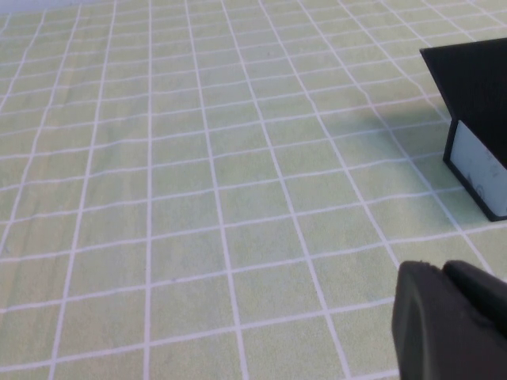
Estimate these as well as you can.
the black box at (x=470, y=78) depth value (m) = 0.325
